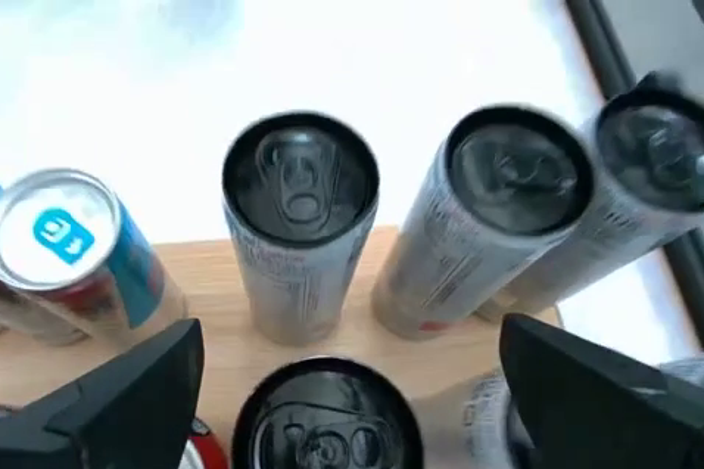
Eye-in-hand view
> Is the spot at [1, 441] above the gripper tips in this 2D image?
No
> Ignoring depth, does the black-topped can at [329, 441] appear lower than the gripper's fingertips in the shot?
Yes
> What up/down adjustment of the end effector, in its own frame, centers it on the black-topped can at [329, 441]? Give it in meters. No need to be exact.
0.04 down
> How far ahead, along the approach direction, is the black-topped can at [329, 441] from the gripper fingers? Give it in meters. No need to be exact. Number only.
0.02
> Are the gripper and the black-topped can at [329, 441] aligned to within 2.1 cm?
No
